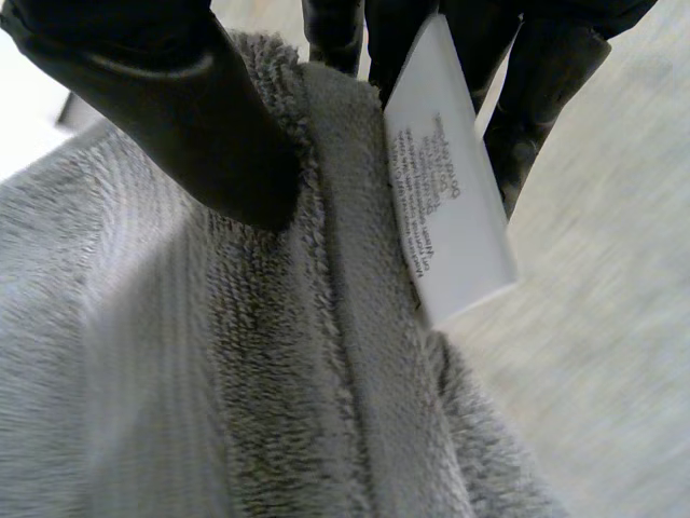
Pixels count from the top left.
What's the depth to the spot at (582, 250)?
About 52.4 cm.
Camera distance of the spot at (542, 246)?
54.1 cm from the camera.
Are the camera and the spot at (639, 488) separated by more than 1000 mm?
No
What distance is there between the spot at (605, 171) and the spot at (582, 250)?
10.1 cm
